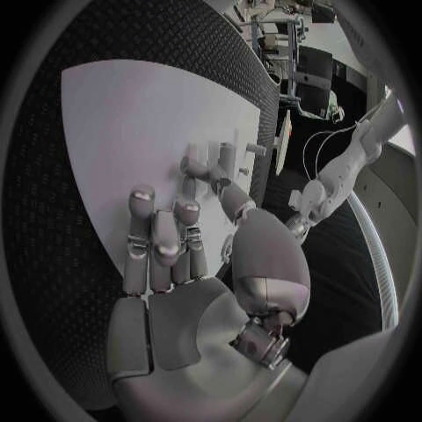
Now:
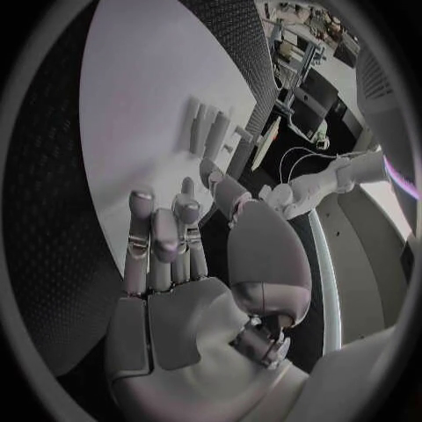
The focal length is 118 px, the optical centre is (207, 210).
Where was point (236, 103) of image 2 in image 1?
[239, 122]
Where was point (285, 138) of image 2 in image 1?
[300, 129]
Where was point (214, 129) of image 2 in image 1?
[222, 164]
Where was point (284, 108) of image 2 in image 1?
[290, 99]
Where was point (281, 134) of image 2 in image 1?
[296, 127]
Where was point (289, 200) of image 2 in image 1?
[323, 197]
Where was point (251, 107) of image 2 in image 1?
[257, 117]
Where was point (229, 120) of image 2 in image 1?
[235, 147]
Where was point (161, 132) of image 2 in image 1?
[167, 191]
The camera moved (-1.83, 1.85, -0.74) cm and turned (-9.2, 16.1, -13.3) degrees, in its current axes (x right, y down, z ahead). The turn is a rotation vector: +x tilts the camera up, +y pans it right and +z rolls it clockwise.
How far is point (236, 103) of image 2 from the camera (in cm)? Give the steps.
Match in image 1: (239, 122)
Lens distortion: too large to triangulate
Estimated depth ≈ 19.3 cm
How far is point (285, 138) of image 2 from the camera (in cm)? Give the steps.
Match in image 1: (300, 129)
Lens distortion: too large to triangulate
Estimated depth ≈ 191.2 cm
